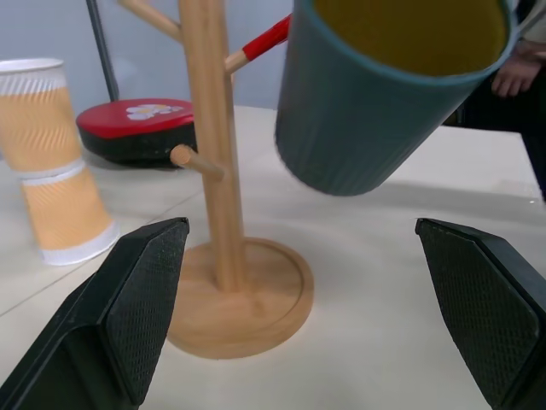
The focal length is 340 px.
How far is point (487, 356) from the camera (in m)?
0.068
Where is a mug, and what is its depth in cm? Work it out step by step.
Location: (38, 132)
Edges: (24, 60), (45, 176)
Apparent size = sqrt((45 - 24)**2 + (176 - 60)**2) = 118 px
Real size ~ 9.1 cm
Depth = focal length * real size / apparent size = 340 * 9.1 / 118 = 26.2 cm
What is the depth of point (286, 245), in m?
0.329
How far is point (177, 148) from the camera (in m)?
0.150
